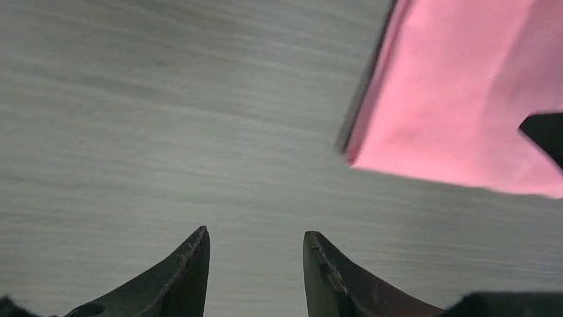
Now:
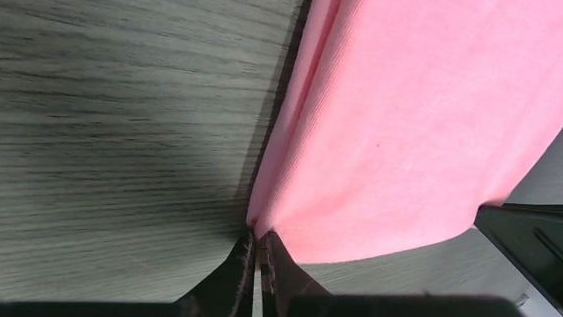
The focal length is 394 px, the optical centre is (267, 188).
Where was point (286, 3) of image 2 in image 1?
[375, 26]
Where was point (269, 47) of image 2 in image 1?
[367, 45]
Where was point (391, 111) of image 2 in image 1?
[436, 84]
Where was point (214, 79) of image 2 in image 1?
[340, 58]
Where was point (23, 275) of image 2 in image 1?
[249, 137]
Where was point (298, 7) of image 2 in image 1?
[381, 28]
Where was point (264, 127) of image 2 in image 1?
[363, 86]
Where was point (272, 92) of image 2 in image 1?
[367, 68]
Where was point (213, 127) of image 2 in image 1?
[338, 81]
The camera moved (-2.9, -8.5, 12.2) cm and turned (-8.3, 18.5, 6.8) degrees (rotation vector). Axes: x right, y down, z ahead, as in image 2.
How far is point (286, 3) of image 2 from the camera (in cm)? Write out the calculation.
Same point in image 1: (375, 26)
Lens distortion: small
With the camera's turn undone = (375, 26) rotated by (8.3, -18.5, -6.8) degrees = (224, -45)
Shift in x = 224 - 286 = -62 px
Pixels from centre = 224 - 267 = -43 px
Depth = (focal length · move right - pixels from centre · move ahead) / shift = (394 · (-2.9) - (-43) · 12.2) / (-62) = (-1142.6 - (-524.6)) / (-62) = -618 / (-62) = 10.0 cm
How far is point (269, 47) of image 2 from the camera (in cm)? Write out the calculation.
Same point in image 1: (367, 45)
Lens distortion: small
With the camera's turn undone = (367, 45) rotated by (8.3, -18.5, -6.8) degrees = (218, -24)
Shift in y = -24 - 47 = -71 px
Pixels from centre = -24 - 188 = -212 px
Depth = (focal length · move down - pixels from centre · move ahead) / shift = (394 · (-8.5) - (-212) · 12.2) / (-71) = (-3349 - (-2586.4)) / (-71) = -762.6 / (-71) = 10.7 cm
